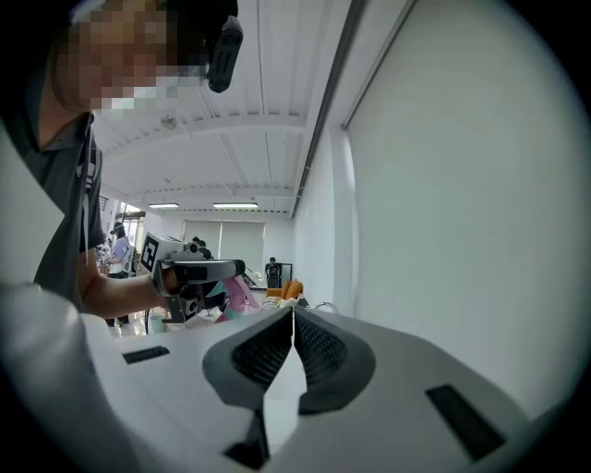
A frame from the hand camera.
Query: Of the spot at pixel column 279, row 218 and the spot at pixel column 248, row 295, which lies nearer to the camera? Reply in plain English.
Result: Should be the spot at pixel column 248, row 295.
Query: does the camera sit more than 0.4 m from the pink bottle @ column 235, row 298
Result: nope
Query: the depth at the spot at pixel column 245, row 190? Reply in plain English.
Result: Close to 2.946 m.
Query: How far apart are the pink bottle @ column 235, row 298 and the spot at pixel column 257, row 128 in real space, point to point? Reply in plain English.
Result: Close to 1.696 m.
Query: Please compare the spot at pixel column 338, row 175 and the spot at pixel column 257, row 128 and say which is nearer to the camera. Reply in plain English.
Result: The spot at pixel column 338, row 175 is closest.
